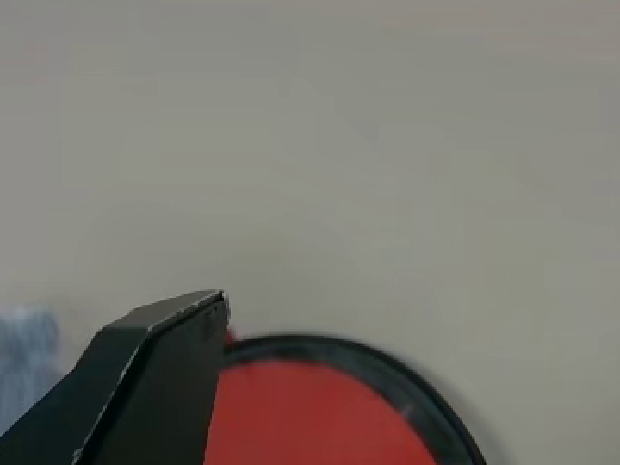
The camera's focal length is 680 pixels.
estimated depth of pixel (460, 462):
0.248 m.
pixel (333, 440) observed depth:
0.267 m.
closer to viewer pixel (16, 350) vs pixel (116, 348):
Pixel (116, 348).
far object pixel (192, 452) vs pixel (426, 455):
Pixel (426, 455).
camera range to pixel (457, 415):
0.262 m.
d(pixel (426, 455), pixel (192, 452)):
0.184 m.
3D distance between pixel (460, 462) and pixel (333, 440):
0.051 m.
